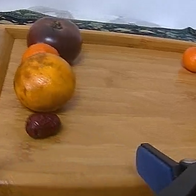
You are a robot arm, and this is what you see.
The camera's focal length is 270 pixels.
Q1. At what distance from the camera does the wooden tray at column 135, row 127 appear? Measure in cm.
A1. 24.1 centimeters

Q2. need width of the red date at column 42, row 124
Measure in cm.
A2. 2.9 centimeters

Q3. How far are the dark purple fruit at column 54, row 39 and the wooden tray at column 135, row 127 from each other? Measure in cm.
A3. 13.0 centimeters

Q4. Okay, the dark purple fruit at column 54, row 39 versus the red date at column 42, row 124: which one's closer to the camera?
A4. The red date

